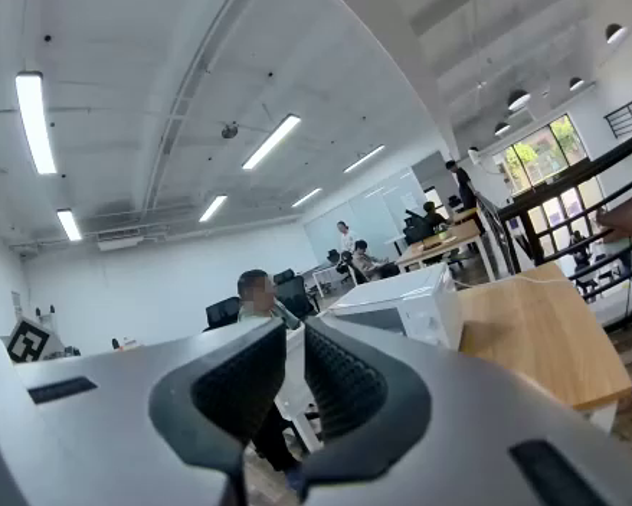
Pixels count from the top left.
**Question:** The microwave closer than 4 feet to the lens?
**Answer:** Yes.

